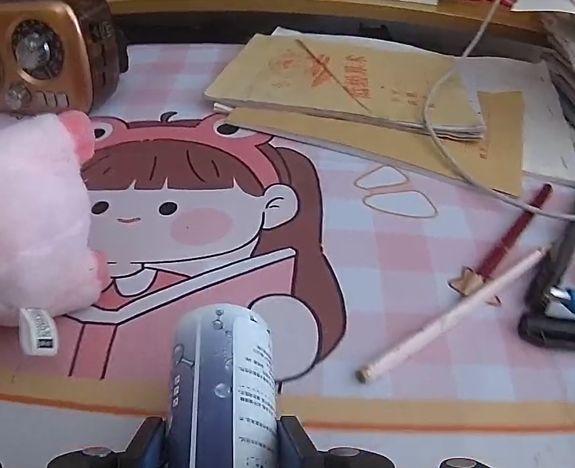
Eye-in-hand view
Taking depth into account, the point at 312,66 and the point at 65,412 are 30.5 cm apart.
Taking depth into account, the point at 464,131 and the point at 44,460 are 29.4 cm apart.
Taking depth into account, the point at 42,389 and the point at 39,221 are 6.6 cm apart.
For the point at 312,66 versus the point at 44,460, closer to the camera is the point at 44,460.
